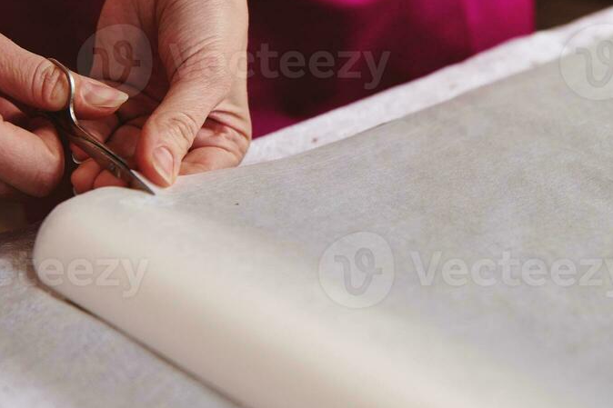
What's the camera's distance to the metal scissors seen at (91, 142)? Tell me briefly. The estimated depth of the metal scissors seen at (91, 142) from the camera is 0.724 m.
